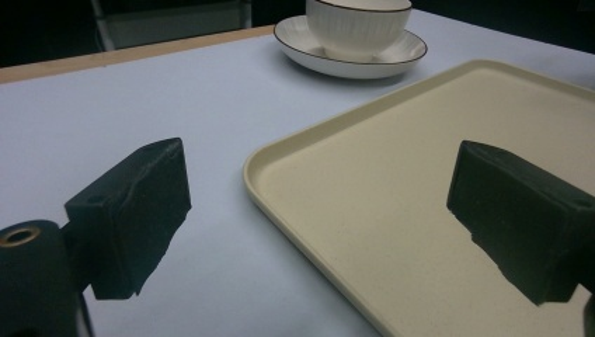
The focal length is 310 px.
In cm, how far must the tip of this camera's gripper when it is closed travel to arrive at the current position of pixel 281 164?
10.7

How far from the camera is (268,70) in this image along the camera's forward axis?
345 mm

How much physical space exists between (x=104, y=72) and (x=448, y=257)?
35.4 centimetres

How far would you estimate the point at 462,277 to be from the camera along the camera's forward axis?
155 millimetres

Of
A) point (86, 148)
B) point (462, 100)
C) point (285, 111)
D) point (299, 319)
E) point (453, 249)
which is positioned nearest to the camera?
point (299, 319)

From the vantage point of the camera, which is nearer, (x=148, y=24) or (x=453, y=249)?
(x=453, y=249)

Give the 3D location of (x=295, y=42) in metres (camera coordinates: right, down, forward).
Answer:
(-0.003, -0.161, 0.389)

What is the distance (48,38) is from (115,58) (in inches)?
52.34

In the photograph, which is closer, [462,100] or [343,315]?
[343,315]

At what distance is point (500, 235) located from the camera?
3.03 inches

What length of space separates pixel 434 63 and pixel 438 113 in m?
0.14

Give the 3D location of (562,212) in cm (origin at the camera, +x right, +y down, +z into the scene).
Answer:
(5.4, 0.9, 6.2)

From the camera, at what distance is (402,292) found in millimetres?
146

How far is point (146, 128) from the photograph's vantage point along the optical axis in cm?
24.0

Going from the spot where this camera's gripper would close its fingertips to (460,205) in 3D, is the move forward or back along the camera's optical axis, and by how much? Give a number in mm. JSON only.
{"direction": "back", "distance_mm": 18}

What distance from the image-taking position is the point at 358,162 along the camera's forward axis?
0.22m

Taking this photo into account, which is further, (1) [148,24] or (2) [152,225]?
(1) [148,24]

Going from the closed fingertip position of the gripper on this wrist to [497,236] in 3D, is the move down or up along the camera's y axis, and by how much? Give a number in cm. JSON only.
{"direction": "down", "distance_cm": 2.2}

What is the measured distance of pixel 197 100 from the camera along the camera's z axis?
0.924 feet

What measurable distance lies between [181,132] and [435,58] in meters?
0.35

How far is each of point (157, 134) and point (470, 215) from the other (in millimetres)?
221

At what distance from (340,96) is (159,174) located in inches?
10.04

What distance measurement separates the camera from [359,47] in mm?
319

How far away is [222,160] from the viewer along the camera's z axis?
21.6 cm

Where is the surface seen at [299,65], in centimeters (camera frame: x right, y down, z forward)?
(0.2, -12.3, 36.4)

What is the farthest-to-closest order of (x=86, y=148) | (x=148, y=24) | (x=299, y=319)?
(x=148, y=24) > (x=86, y=148) > (x=299, y=319)

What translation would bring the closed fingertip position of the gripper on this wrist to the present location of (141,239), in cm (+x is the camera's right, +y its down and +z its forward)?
(-4.0, 2.1, -3.9)
